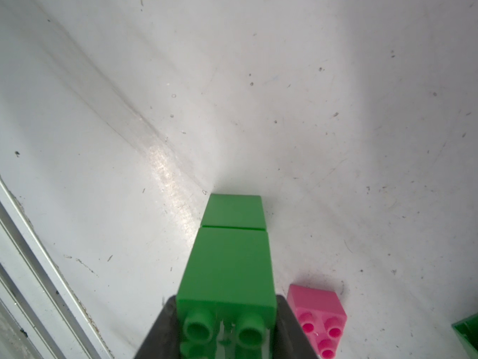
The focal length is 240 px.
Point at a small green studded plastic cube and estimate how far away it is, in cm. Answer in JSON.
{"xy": [226, 306], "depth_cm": 7.3}
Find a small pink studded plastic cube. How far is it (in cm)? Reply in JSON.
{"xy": [316, 304], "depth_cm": 14.6}
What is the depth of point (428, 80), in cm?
12.3
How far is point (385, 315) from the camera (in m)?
0.16
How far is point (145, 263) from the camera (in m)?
0.16
